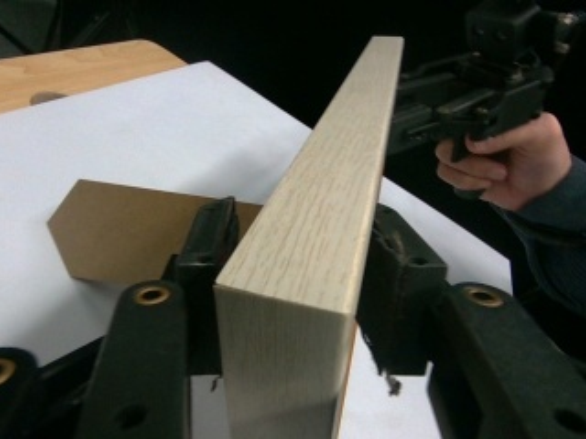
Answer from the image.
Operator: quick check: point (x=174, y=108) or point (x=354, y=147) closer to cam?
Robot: point (x=354, y=147)
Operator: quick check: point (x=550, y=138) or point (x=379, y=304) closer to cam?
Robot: point (x=379, y=304)
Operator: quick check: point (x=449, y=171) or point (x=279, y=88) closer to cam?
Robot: point (x=449, y=171)
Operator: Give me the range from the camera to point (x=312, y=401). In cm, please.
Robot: 7.2
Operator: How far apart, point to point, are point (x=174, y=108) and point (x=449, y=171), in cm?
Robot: 28.8
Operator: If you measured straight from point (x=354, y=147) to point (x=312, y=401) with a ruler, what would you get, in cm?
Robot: 7.0
